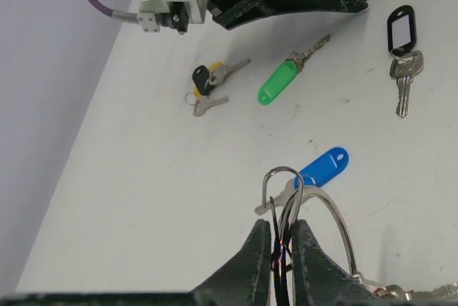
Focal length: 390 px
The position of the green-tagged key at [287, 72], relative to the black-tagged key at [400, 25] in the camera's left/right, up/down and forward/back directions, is 87 mm left, 20 mm down and 59 mm forward.
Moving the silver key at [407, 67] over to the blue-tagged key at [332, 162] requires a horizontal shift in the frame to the left.
